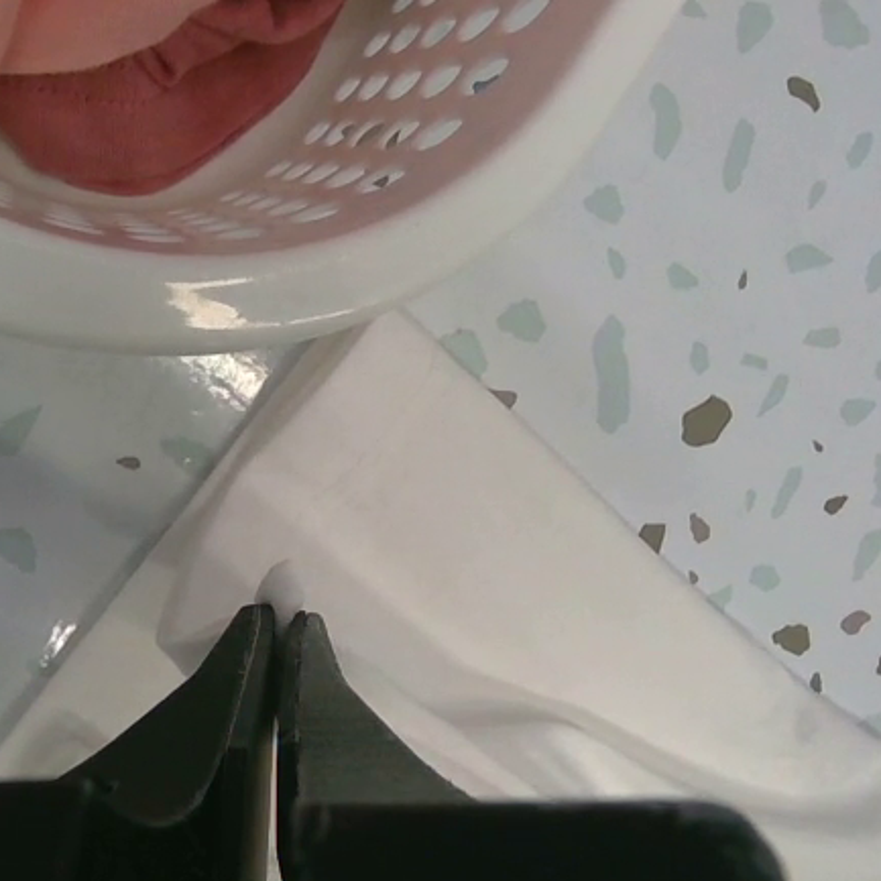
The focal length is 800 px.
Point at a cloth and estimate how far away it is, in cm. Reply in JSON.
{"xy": [129, 127], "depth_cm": 14.9}
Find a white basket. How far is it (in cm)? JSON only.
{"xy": [399, 161], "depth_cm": 11.9}
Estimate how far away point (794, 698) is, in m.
0.273
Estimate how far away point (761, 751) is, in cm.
27.2
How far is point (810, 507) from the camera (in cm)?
25.7
